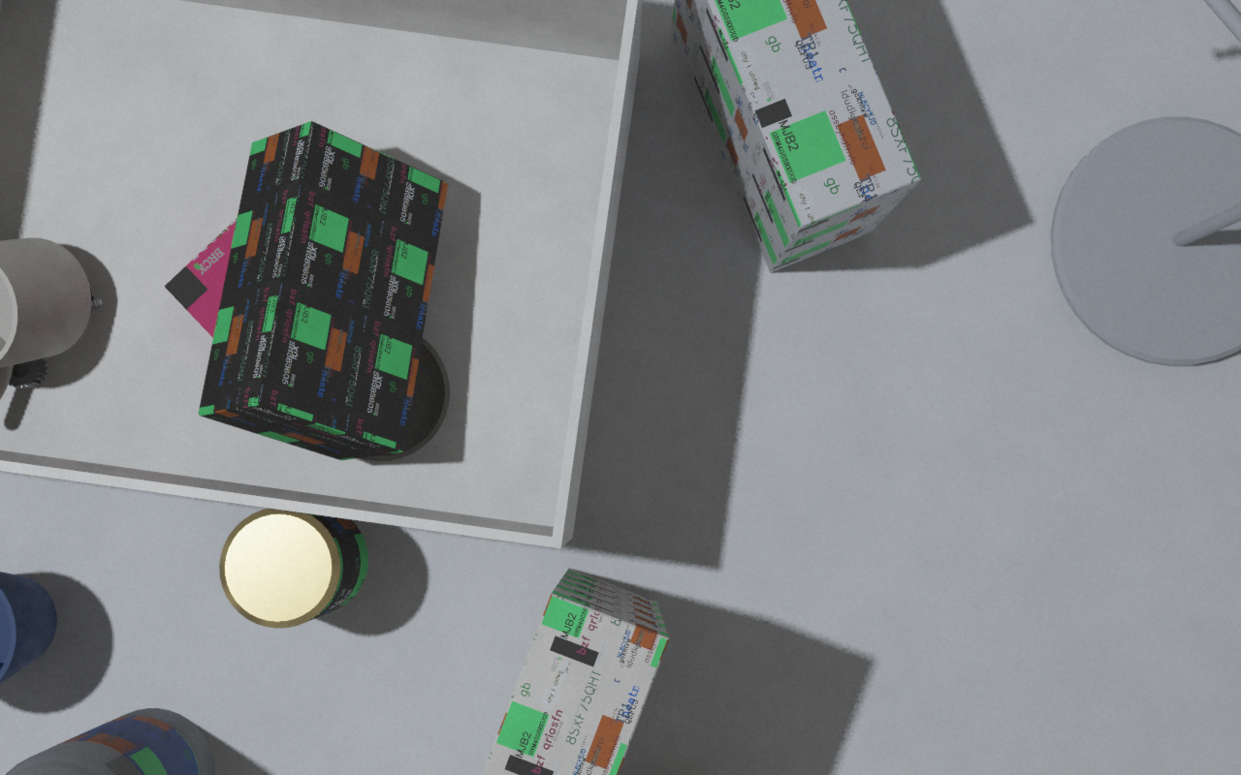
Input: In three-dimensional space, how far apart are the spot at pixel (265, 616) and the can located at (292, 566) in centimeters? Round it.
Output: 3 centimetres
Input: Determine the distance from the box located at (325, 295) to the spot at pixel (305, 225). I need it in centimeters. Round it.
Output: 4 centimetres
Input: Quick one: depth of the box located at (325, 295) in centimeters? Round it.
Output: 102 centimetres
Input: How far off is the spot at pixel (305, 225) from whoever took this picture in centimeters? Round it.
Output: 102 centimetres
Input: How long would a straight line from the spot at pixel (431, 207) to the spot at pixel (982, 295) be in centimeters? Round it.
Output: 34 centimetres
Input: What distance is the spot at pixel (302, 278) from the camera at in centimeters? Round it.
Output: 101 centimetres
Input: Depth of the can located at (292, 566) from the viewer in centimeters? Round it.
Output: 101 centimetres
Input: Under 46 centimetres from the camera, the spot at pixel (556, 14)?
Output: Nope
